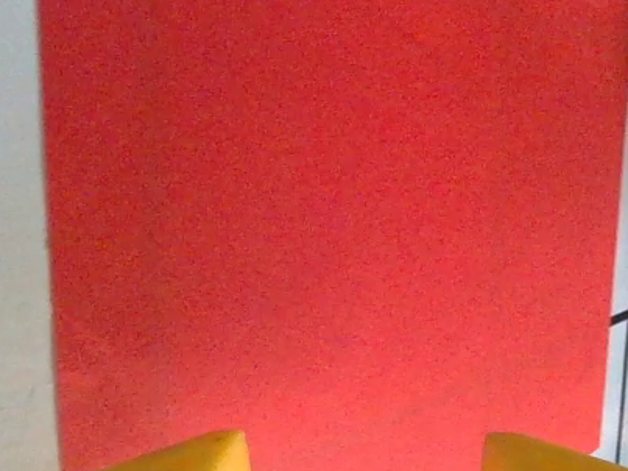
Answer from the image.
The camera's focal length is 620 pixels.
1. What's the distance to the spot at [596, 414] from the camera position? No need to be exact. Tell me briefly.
Somewhere near 23 cm.
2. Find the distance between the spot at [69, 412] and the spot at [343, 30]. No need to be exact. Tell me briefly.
It comes to 8 cm.
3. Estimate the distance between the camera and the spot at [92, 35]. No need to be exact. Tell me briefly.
The spot at [92, 35] sits about 9 cm away.
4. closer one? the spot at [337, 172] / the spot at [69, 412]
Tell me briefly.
It's the spot at [69, 412].
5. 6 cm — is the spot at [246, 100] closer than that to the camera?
No
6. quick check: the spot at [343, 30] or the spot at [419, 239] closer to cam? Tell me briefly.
Looks like the spot at [343, 30].
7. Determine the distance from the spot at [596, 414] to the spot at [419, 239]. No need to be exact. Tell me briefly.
Roughly 13 cm in a straight line.
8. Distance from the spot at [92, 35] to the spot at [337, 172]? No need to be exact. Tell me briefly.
About 5 cm.
